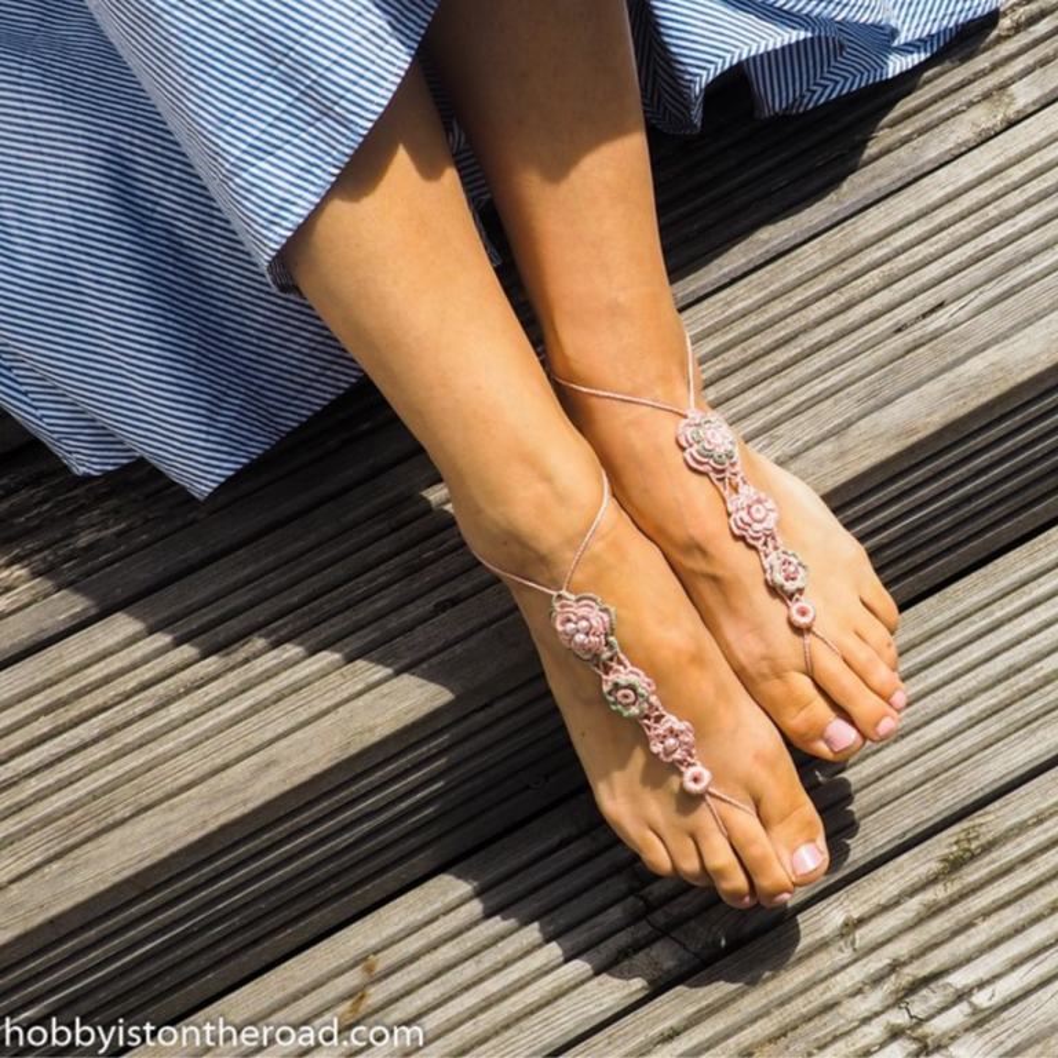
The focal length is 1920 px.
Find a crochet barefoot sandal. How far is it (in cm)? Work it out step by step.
Location: (621, 675)
Edge pixels: (478, 557), (726, 835)
Apparent size = sqrt((726 - 478)^2 + (835 - 557)^2) = 373 px
Physical size ≈ 16.5 cm
Distance from the camera = focal length * physical size / apparent size = 1920 * 16.5 / 373 = 84.9 cm
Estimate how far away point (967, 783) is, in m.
0.918
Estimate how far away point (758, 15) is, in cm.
89.7
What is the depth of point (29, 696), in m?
0.903
